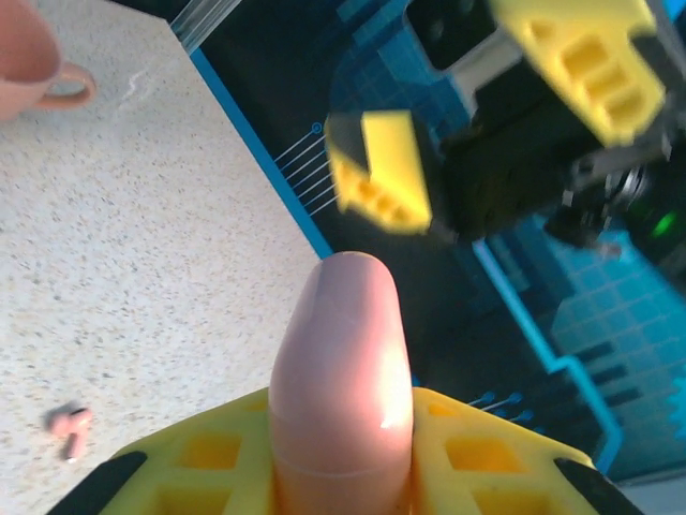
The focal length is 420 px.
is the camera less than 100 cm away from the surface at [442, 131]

yes

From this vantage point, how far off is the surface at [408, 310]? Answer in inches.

approximately 28.0 in

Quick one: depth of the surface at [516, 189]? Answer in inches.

approximately 7.2 in

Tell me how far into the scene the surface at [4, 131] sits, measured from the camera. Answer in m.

approximately 0.337 m

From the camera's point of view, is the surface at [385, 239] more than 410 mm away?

yes

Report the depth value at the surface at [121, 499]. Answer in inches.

approximately 2.1 in

